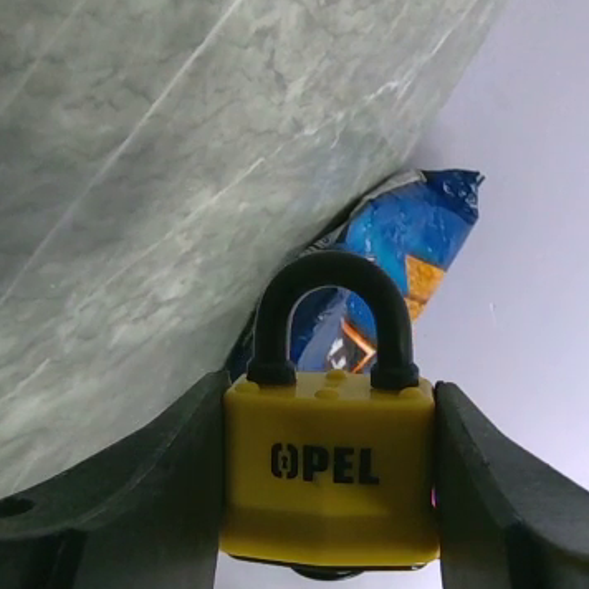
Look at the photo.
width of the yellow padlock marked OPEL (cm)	4.1
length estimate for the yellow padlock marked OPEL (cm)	6.3
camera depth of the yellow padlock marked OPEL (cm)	12.6
